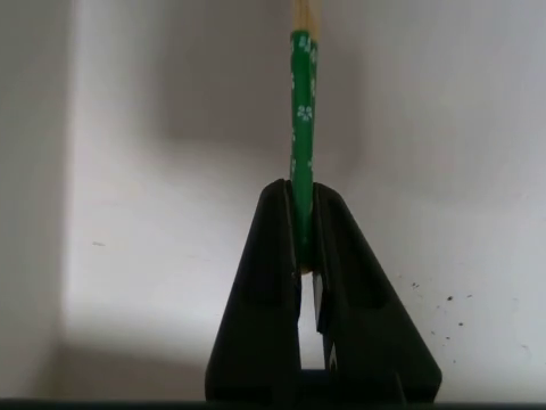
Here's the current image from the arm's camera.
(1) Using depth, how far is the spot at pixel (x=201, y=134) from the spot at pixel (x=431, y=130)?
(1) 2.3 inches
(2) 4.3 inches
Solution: 2
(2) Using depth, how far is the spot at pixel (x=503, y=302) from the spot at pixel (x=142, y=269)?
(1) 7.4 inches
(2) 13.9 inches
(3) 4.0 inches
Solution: 1
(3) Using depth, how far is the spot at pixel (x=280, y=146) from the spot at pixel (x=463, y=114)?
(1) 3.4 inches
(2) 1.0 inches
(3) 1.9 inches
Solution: 1
